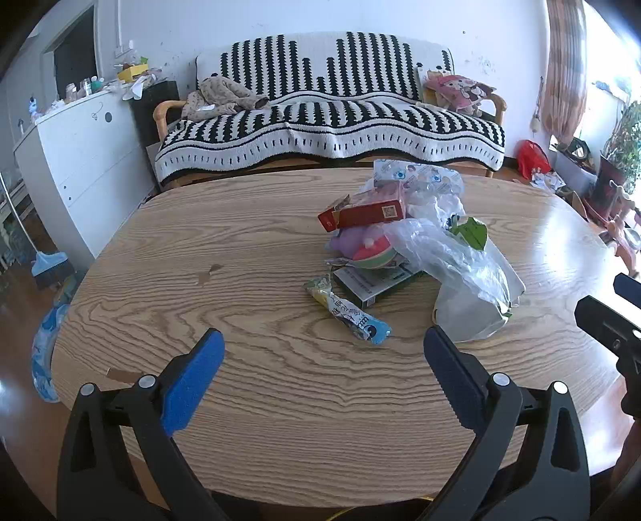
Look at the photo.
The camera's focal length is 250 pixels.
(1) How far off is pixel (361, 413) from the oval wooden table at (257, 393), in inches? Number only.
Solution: 4
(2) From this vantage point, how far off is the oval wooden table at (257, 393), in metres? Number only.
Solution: 0.19
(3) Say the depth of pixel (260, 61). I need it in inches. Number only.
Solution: 41
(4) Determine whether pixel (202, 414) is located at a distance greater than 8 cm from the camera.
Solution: yes
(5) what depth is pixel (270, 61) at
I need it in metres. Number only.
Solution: 1.04
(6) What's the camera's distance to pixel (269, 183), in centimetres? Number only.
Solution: 46
